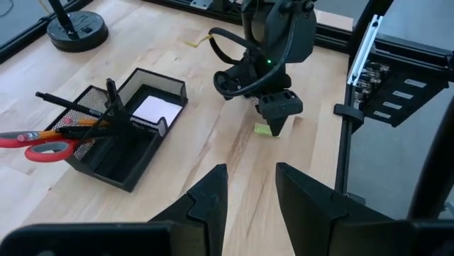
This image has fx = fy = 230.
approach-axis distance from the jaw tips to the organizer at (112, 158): 24.3 cm
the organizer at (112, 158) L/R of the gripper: Left
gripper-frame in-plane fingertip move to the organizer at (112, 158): 20.4 cm to the left and 11.8 cm down
